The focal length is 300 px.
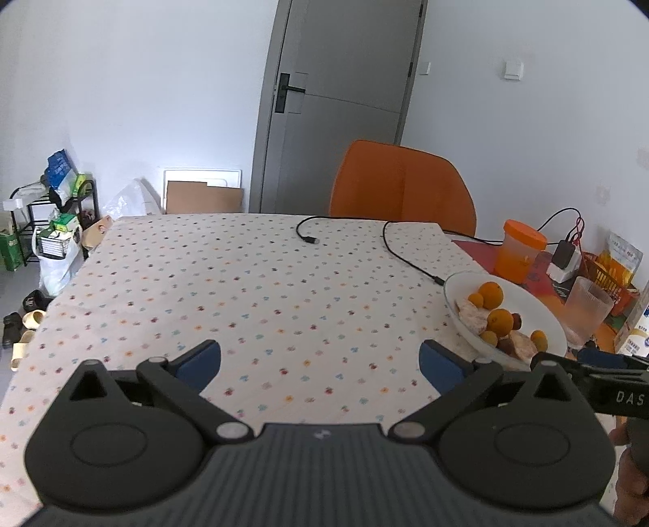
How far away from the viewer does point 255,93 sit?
54.63 inches

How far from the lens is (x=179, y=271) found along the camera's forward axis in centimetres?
36.5

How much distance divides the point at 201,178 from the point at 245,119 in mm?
404

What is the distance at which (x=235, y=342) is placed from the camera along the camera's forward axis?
28.4 centimetres

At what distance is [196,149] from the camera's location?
1.463 metres

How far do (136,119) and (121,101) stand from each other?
0.150m

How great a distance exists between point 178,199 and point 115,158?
1.587 feet

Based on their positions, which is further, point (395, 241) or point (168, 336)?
point (395, 241)

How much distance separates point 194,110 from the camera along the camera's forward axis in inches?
52.96

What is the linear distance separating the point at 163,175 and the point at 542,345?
5.797 ft

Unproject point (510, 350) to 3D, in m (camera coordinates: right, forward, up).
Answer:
(0.223, 0.299, -0.094)

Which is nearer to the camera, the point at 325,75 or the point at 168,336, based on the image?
the point at 168,336

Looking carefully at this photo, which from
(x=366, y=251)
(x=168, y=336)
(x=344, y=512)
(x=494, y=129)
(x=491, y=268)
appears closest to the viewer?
(x=344, y=512)

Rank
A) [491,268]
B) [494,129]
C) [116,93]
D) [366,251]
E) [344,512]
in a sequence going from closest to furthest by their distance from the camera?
[344,512], [366,251], [491,268], [494,129], [116,93]

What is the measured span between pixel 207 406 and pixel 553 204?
3.566 feet

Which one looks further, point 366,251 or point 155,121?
point 155,121

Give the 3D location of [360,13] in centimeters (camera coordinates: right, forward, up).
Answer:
(21.4, 122.3, 144.3)

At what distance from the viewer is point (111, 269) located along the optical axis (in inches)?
13.27

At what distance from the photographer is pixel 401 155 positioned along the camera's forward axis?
32.23 inches

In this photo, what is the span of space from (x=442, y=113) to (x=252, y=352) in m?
1.508

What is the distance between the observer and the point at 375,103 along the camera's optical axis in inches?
60.90

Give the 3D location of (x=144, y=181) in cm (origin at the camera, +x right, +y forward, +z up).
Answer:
(-101.6, 145.9, 51.2)

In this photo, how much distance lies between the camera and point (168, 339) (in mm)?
266
